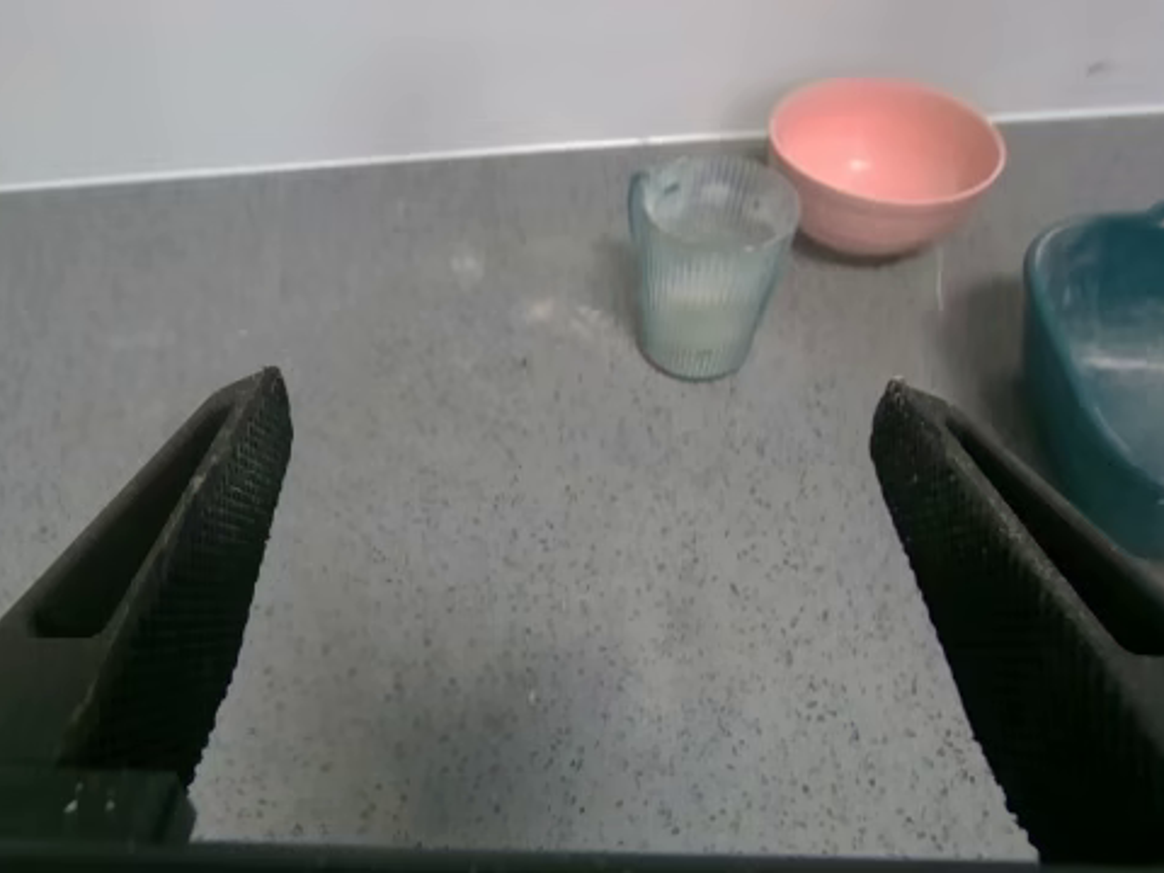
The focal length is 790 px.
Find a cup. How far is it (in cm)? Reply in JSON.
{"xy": [711, 204], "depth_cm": 46.0}
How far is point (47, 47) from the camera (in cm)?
56.4
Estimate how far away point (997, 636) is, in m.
0.089
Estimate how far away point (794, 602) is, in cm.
38.9
